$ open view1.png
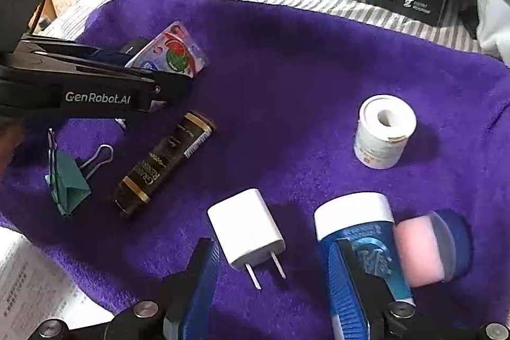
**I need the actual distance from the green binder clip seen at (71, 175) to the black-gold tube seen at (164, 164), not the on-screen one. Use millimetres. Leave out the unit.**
67

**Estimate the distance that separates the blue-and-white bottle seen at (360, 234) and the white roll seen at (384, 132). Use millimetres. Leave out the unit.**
56

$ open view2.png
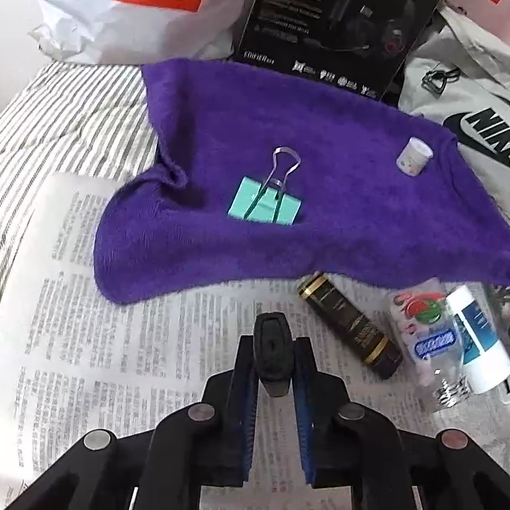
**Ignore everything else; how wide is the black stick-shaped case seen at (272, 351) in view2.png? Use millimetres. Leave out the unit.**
13

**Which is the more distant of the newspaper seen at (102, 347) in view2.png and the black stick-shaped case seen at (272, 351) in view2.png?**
newspaper

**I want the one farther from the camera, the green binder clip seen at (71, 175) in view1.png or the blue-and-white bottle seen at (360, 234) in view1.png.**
green binder clip

